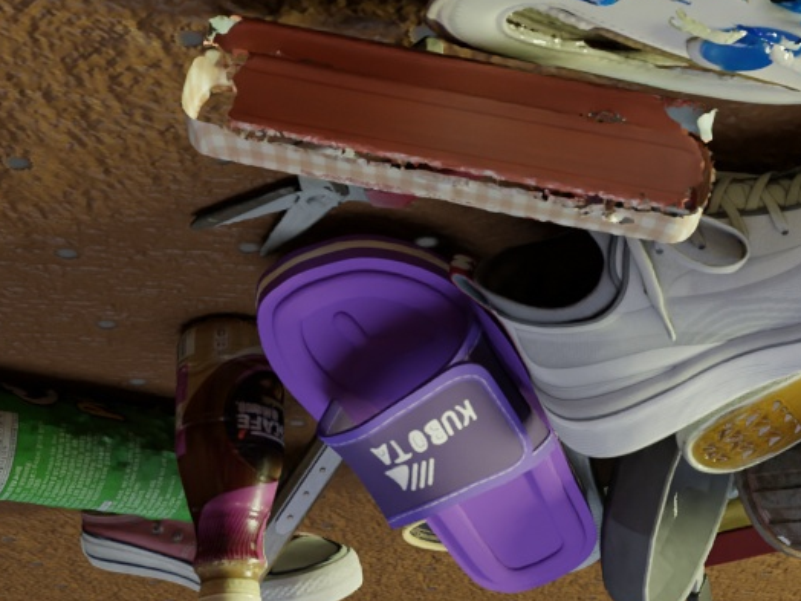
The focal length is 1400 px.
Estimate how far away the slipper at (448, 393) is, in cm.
72.6
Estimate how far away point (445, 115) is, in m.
0.47
